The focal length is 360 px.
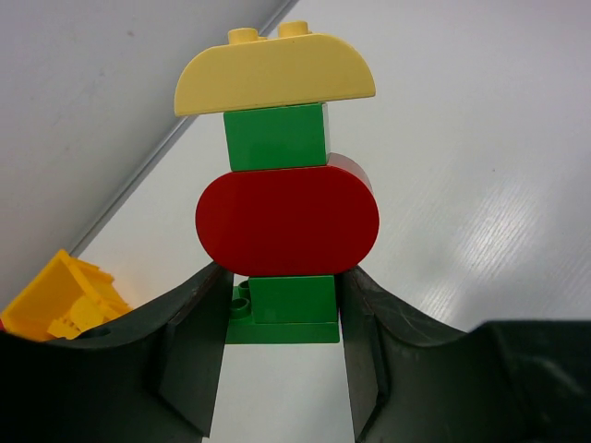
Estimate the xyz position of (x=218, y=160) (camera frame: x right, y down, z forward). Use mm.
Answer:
(-125, -105, 568)

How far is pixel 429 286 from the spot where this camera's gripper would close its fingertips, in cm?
28.5

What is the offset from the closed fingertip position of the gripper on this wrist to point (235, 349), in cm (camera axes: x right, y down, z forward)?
(-6.9, 13.2, 28.5)

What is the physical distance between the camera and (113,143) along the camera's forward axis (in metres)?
0.594

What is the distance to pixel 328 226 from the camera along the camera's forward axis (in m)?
0.118

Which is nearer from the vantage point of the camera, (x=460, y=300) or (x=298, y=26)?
(x=298, y=26)

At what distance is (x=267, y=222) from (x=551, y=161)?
408 millimetres

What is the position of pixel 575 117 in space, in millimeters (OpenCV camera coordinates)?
(316, -124, 406)

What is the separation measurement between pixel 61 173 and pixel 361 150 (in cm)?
46.2

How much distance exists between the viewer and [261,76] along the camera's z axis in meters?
0.106

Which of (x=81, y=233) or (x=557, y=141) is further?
(x=81, y=233)

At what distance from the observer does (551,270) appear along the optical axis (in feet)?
1.164

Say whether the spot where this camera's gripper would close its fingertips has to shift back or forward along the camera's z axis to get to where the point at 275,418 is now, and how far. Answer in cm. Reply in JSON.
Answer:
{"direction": "forward", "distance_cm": 23.8}

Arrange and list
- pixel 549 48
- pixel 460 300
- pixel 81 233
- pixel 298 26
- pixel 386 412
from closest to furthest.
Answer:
1. pixel 386 412
2. pixel 298 26
3. pixel 460 300
4. pixel 549 48
5. pixel 81 233

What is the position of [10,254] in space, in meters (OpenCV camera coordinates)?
(-0.454, 0.044, 0.563)

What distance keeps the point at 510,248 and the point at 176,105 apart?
375 millimetres

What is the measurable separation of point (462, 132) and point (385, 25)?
0.240 m

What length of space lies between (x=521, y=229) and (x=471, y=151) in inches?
4.35

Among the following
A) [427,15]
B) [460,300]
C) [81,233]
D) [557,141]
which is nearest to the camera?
[460,300]

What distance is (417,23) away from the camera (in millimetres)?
542

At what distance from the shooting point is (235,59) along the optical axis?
0.106 m

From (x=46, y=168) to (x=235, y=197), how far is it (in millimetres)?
562

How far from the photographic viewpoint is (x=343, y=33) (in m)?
0.587

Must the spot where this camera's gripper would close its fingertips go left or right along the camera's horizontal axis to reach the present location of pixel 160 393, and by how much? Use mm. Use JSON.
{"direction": "left", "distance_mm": 22}

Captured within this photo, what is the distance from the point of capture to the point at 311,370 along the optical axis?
39.5 cm

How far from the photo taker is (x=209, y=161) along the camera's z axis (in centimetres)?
57.3
